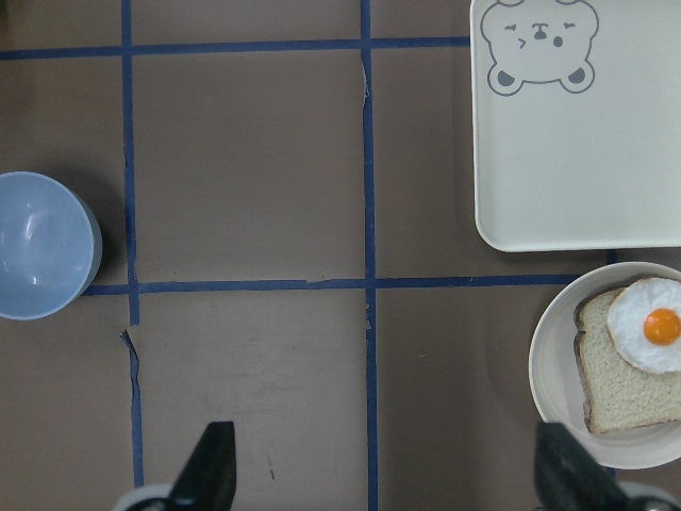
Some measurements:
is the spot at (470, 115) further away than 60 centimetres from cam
no
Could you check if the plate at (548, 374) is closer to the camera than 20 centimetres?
no
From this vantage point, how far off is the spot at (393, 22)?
Close to 47.4 centimetres.
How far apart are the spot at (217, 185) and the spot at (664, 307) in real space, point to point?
roughly 43.4 centimetres
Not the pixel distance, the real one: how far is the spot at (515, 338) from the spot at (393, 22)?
Around 33.1 centimetres, point to point.
